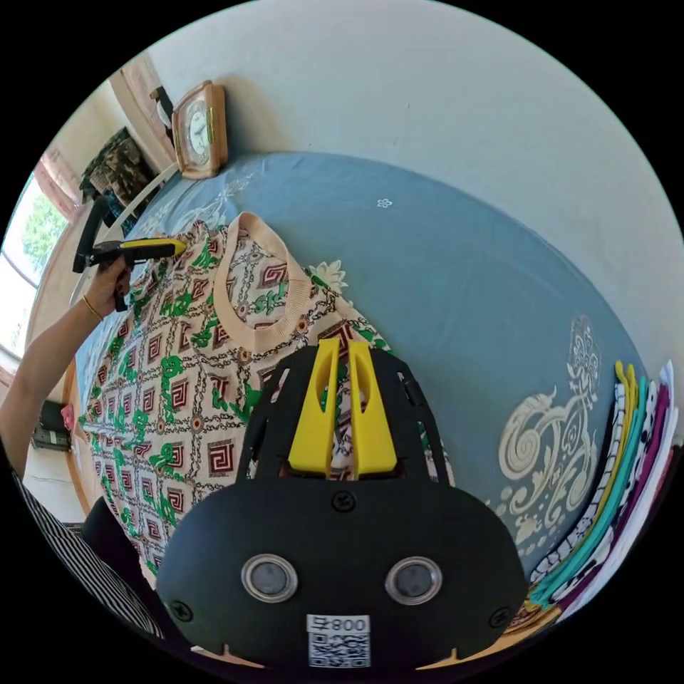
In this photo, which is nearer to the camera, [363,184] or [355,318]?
[355,318]

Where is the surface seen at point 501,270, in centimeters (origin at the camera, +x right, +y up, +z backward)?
(25.1, 12.1, -23.7)

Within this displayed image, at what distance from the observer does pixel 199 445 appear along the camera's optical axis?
0.724 feet

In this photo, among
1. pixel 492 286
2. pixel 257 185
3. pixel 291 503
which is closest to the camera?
pixel 291 503

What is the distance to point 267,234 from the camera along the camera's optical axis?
0.982 feet

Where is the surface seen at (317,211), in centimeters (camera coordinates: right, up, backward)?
(-4.2, 24.7, -31.5)

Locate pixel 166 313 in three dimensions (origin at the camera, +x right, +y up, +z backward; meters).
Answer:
(-0.341, 0.068, -0.300)

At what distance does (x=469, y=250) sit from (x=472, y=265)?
0.03 meters

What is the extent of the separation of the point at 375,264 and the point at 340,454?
24.5 cm

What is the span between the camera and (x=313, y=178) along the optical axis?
0.36 meters

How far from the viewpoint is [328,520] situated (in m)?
0.04

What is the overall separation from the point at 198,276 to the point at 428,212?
433 millimetres

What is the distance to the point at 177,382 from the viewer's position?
25.4 cm

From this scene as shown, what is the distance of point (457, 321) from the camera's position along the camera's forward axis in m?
0.23

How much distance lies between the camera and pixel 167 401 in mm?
248

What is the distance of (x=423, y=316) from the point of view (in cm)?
23.5

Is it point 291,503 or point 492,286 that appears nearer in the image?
point 291,503

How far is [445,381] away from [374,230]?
0.25 m

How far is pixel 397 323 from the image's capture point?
0.24m

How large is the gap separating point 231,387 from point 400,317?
9.27 inches

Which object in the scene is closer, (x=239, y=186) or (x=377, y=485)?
(x=377, y=485)

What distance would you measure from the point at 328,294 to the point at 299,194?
10.99 inches

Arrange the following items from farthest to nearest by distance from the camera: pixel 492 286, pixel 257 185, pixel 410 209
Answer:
pixel 257 185, pixel 410 209, pixel 492 286
